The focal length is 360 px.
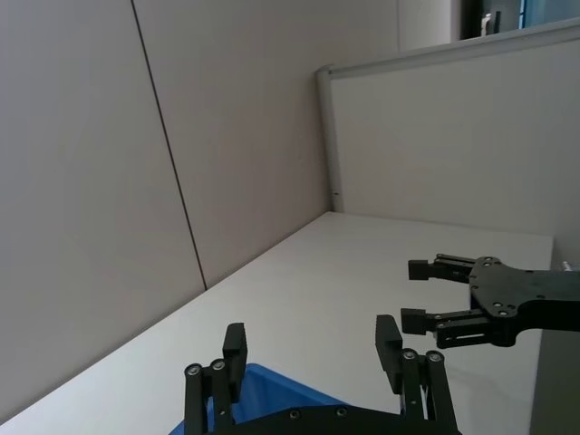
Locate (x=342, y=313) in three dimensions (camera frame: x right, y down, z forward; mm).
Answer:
(75, 149, 527)

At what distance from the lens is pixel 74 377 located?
0.46m

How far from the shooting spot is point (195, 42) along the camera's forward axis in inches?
22.39

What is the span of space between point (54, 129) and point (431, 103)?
0.63 m

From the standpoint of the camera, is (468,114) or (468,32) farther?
(468,32)

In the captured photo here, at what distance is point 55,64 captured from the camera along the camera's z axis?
42.0 cm

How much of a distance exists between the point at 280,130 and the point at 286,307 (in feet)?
1.25

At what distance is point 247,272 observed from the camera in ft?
2.16

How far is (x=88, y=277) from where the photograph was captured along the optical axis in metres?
0.46

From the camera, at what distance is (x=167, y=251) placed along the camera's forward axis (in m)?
0.56

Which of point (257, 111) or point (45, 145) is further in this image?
point (257, 111)

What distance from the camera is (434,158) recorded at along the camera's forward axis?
2.388 ft

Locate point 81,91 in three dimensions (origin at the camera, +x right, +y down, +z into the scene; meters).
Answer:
(-0.263, -0.152, 0.443)

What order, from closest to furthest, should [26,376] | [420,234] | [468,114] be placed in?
[26,376]
[468,114]
[420,234]

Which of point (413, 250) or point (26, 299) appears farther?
point (413, 250)

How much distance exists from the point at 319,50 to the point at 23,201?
0.68 m

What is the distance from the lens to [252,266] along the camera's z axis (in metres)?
0.68

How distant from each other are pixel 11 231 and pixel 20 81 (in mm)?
167

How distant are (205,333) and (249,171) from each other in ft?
1.05

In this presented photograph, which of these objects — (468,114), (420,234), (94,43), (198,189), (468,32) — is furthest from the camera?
(468,32)

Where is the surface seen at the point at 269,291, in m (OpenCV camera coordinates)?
(-0.037, 0.132, 0.597)

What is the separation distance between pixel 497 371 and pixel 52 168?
56.0cm

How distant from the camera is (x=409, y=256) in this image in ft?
2.18
